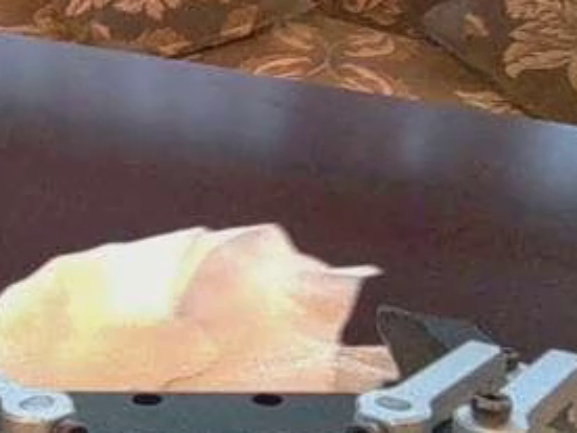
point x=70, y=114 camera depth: 39 cm.
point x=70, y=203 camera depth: 34 cm.
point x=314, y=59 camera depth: 123 cm.
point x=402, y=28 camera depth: 132 cm.
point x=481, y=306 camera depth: 32 cm.
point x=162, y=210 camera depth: 34 cm.
